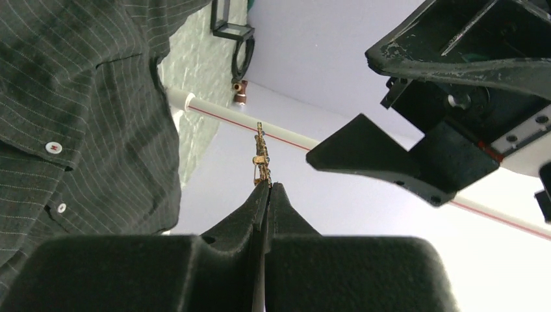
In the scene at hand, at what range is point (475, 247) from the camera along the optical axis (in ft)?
2.606

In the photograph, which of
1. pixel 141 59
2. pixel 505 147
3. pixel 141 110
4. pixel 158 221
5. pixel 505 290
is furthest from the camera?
pixel 505 290

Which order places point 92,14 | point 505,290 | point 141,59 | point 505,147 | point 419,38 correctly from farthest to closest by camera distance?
point 505,290 → point 141,59 → point 92,14 → point 505,147 → point 419,38

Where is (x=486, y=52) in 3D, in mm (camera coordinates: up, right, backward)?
(52, 105, -142)

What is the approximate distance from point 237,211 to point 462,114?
18.6cm

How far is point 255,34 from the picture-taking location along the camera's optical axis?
83.8cm

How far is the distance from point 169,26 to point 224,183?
467mm

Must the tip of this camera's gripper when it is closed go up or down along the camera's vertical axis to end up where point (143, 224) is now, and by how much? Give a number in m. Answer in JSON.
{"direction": "down", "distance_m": 0.110}

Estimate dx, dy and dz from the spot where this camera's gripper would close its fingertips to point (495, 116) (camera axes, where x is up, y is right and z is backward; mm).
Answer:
(45, 152, -41)

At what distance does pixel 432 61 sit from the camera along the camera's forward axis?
0.131m

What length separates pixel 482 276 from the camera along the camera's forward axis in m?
0.754

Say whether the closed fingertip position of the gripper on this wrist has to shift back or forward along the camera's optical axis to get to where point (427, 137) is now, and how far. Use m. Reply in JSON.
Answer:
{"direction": "forward", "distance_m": 0.067}

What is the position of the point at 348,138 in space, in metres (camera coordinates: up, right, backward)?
(0.013, 0.053, -0.220)

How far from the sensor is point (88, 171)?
0.365 m

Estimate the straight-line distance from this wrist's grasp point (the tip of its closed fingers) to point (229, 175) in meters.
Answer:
0.677

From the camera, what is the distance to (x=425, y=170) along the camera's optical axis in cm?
22.1

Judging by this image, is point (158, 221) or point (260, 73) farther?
point (260, 73)

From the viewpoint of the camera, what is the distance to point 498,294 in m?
0.735

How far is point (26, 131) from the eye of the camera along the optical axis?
0.755ft

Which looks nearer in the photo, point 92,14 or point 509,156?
point 509,156

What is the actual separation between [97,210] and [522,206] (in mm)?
1057

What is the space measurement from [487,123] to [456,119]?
19 millimetres

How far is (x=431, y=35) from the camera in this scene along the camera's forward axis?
140 millimetres

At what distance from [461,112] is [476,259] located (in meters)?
0.778

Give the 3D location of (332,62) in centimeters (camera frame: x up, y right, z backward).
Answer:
(27.0, 15.2, -82.6)

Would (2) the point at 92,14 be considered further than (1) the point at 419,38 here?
Yes

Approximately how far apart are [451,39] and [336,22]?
654mm
